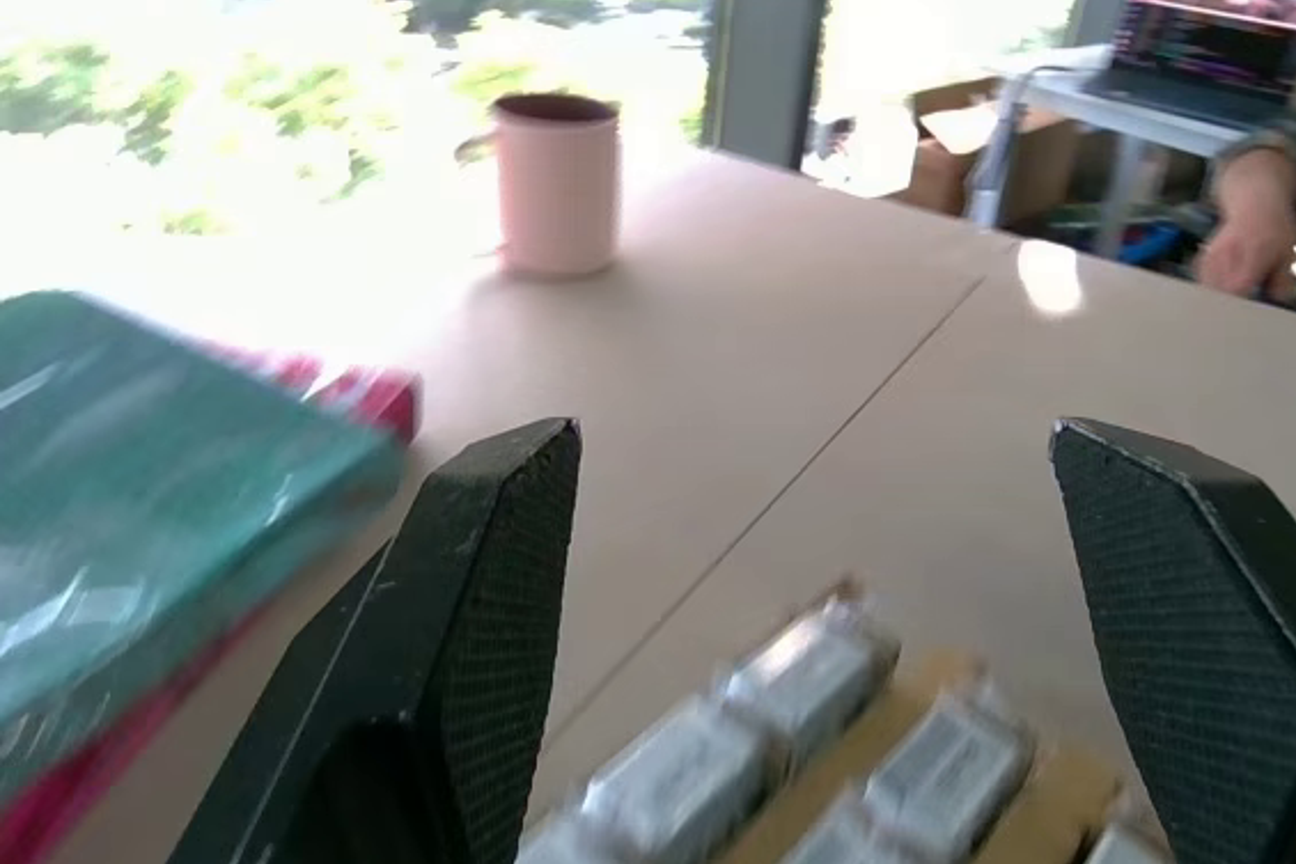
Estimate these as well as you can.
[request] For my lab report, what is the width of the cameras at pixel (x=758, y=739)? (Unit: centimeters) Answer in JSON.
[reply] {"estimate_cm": 3}
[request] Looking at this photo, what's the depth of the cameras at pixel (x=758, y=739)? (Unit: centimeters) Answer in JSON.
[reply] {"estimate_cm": 22}
